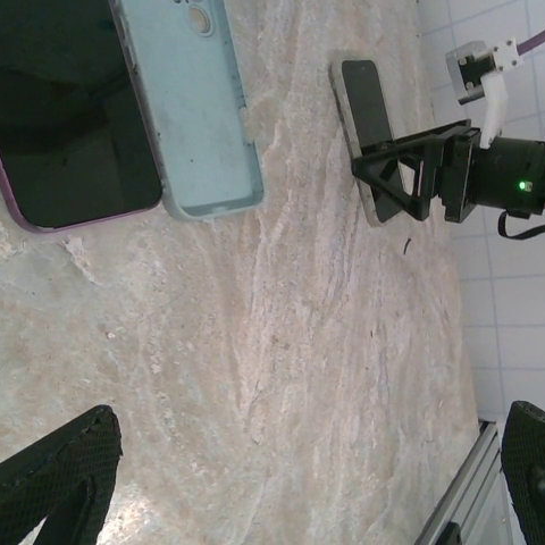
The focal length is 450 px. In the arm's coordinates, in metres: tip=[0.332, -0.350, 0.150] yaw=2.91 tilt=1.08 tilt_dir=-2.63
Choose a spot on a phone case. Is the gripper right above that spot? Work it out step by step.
Phone case: pixel (176, 40)
Going straight down, the gripper lands at: (28, 391)
Offset right in the picture ≈ 0.059 m
Offset up in the picture ≈ 0.191 m
Picture right, in the arm's axes = (cos(yaw), sin(yaw)) = (cos(2.91), sin(2.91)) = (-0.973, 0.230)
Picture up, in the arm's axes = (-sin(yaw), cos(yaw)) = (-0.230, -0.973)
Move = offset right × picture right + offset up × picture up = 0.059 × (-0.973, 0.230) + 0.191 × (-0.230, -0.973) = (-0.101, -0.172) m
Target = tip + move = (0.332, -0.350) + (-0.101, -0.172) = (0.231, -0.522) m
Length of the move = √((-0.101)² + (-0.172)²) = 0.199 m
Lined up (within 0.02 m)? 0.199 ≥ 0.02, so no
